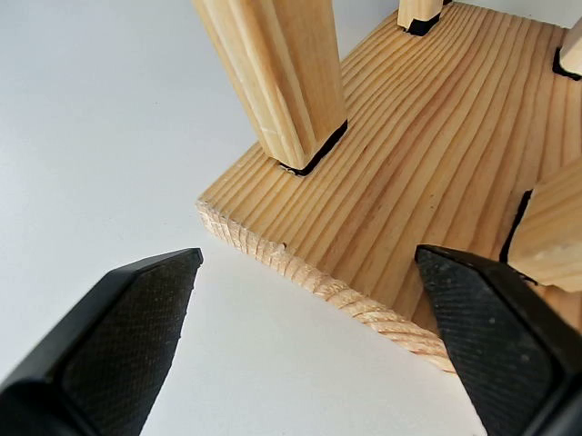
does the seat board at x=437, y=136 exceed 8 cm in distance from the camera yes
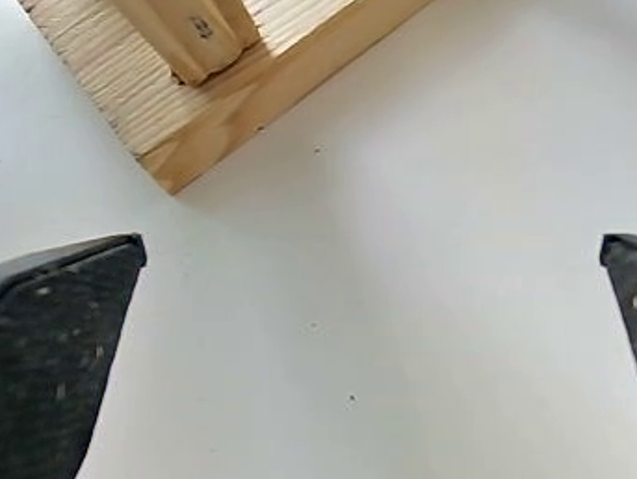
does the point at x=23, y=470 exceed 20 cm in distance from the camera no
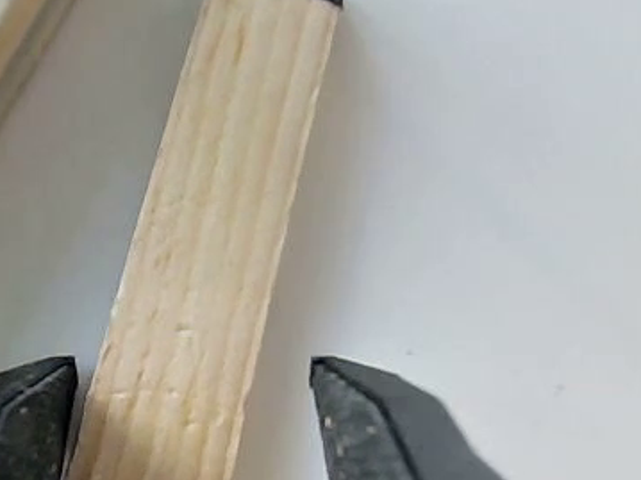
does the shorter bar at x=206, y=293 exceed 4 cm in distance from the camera yes
